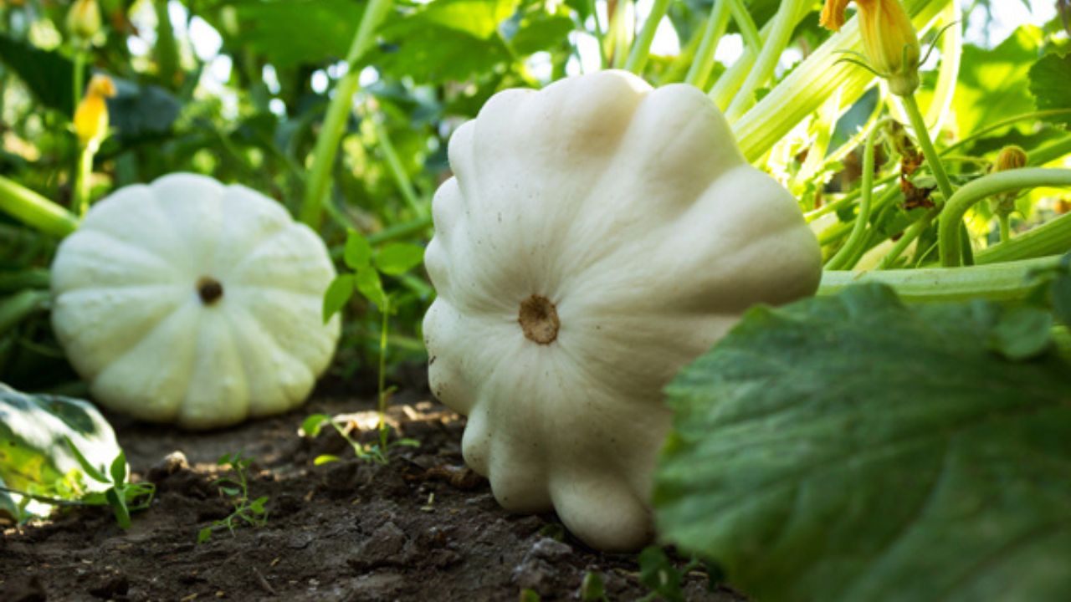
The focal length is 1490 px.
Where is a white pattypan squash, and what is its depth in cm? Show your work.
Pixel: (595, 286)
Opposite edges: (527, 511), (653, 90)
Apparent size = sqrt((653 - 527)^2 + (511 - 90)^2) = 439 px
Actual size ≈ 18.5 cm
Distance = focal length * actual size / apparent size = 1490 * 18.5 / 439 = 62.8 cm
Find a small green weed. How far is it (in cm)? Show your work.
Pixel: (238, 499)
Opposite edges: (232, 534), (241, 452)
Apparent size = sqrt((241 - 232)^2 + (534 - 452)^2) = 82 px
Actual size ≈ 4.0 cm
Distance = focal length * actual size / apparent size = 1490 * 4.0 / 82 = 72.7 cm
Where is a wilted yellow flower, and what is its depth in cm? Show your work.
Pixel: (94, 110)
Opposite edges: (84, 145), (103, 75)
Apparent size = sqrt((103 - 84)^2 + (145 - 75)^2) = 73 px
Actual size ≈ 5.2 cm
Distance = focal length * actual size / apparent size = 1490 * 5.2 / 73 = 106.1 cm
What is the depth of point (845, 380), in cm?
49.5
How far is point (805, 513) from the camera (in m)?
0.468
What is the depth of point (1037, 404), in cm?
48.3
